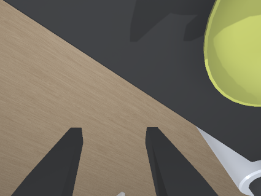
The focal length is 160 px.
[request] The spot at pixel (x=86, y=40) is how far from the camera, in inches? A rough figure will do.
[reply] ~8 inches
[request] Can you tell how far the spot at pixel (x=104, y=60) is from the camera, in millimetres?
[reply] ~213 millimetres
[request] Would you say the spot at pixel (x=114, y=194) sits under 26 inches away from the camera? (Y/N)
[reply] N
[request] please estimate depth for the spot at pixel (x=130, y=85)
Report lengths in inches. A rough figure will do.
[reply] ~40 inches
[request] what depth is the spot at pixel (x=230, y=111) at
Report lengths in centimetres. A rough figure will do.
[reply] ~28 centimetres
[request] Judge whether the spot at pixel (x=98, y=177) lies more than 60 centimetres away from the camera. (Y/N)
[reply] Y
